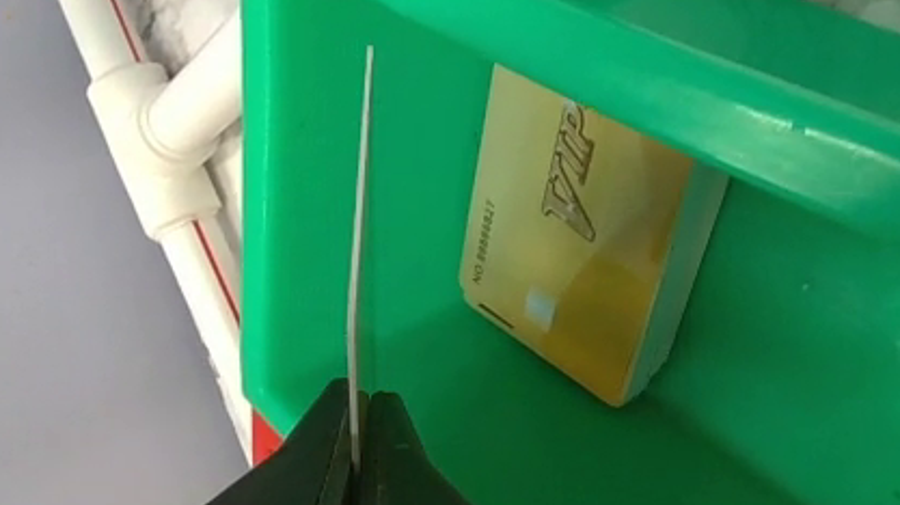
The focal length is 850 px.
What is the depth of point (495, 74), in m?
0.192
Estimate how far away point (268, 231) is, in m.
0.180
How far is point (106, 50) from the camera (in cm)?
34.3
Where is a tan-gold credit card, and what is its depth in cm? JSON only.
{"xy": [590, 221], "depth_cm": 18.5}
